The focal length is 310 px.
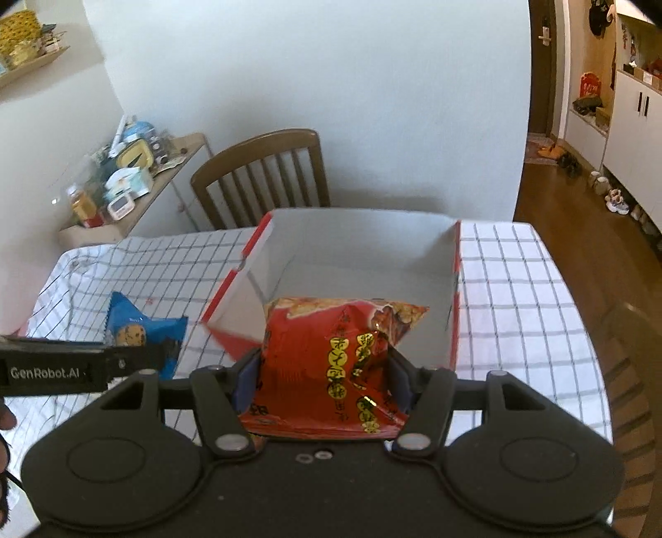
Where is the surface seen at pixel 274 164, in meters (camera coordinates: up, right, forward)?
(0.415, -0.182, 1.024)

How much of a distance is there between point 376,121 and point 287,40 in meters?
0.441

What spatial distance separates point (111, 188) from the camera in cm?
79.5

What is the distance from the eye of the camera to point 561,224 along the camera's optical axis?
58.68 inches

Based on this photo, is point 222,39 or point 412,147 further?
point 412,147

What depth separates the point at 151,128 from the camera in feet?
3.308

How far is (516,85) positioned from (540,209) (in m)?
1.122

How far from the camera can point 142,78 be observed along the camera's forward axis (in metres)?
0.877

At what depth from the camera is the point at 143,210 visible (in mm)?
789

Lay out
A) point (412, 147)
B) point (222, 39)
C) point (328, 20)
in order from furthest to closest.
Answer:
point (412, 147), point (222, 39), point (328, 20)

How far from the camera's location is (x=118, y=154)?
85.6 cm

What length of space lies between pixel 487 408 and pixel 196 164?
121.3 cm

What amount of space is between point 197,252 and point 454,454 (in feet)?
2.101

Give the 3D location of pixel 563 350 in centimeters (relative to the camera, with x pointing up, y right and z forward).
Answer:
(-9.4, 32.3, 31.8)

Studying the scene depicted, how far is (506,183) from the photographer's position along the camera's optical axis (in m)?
1.101

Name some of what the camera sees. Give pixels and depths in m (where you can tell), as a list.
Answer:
- red snack bag [331, 364]: 0.120 m
- blue cookie packet [140, 331]
- cluttered shelf [123, 182]: 0.794 m
- white checked cloth [516, 289]: 0.399 m
- wooden chair [265, 174]: 1.014 m
- red box [452, 290]

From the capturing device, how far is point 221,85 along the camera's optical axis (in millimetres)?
929

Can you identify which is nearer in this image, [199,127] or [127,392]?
[127,392]
